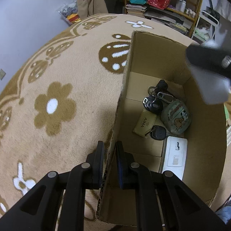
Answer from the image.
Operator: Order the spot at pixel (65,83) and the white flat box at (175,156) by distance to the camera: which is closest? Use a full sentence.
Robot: Of the two, the spot at pixel (65,83) and the white flat box at (175,156), the one nearest the camera is the white flat box at (175,156).
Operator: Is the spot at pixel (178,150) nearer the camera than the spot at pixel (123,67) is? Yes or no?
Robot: Yes
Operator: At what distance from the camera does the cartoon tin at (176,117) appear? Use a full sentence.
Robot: The cartoon tin at (176,117) lies at roughly 170 mm from the camera.
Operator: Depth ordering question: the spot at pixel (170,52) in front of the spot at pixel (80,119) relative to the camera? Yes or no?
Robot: Yes
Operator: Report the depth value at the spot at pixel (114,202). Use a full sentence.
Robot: The depth at the spot at pixel (114,202) is 151 mm.
